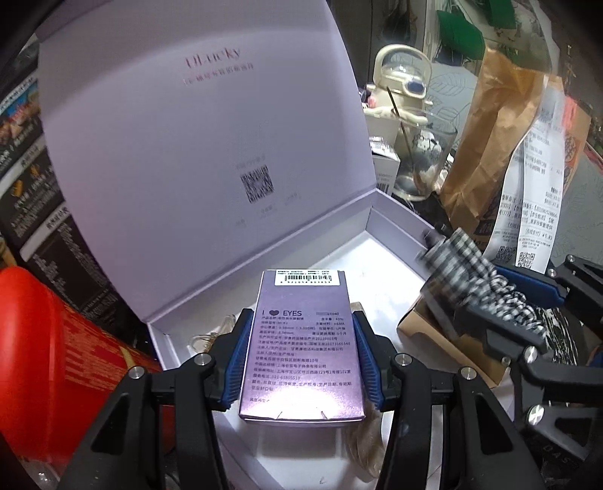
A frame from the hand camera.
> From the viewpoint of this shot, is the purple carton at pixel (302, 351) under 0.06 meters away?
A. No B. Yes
A. No
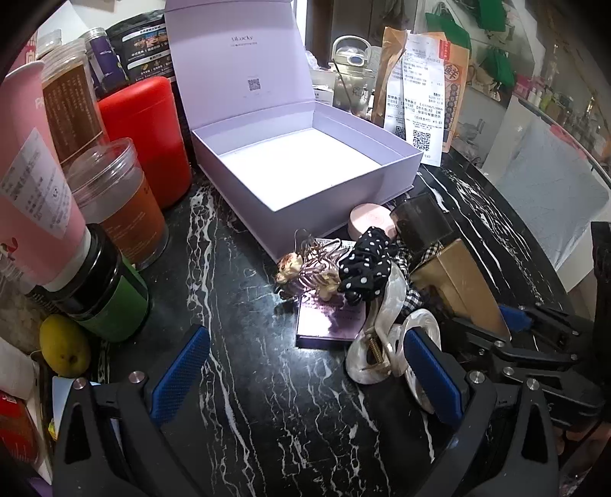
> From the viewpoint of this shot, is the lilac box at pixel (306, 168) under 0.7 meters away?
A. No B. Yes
B. Yes
